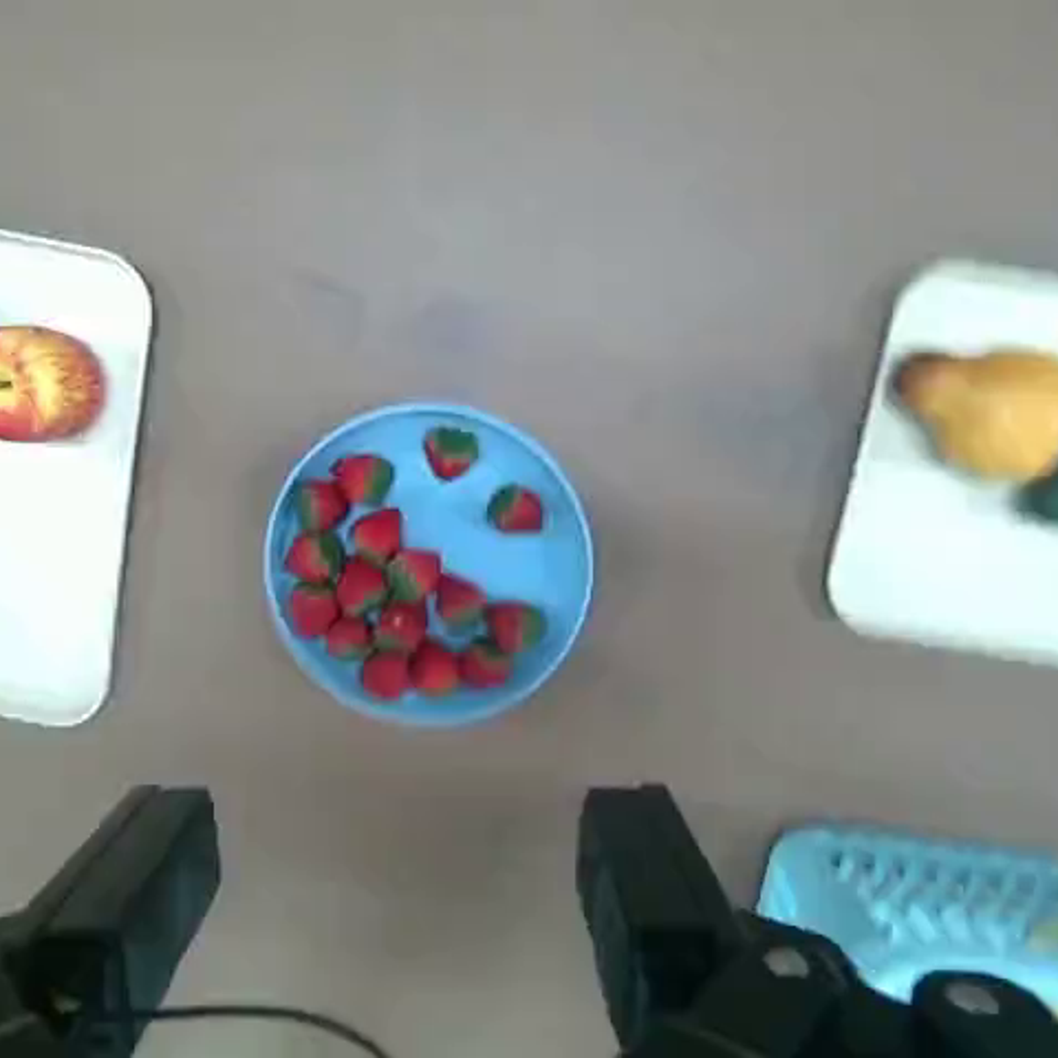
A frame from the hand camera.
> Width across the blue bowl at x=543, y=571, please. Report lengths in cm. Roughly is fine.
I'd say 20cm.
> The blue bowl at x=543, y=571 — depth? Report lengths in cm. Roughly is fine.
Around 53cm.
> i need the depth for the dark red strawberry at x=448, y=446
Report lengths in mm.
About 511mm.
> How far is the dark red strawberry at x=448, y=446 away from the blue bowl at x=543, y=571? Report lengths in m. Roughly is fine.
Around 0.10m.
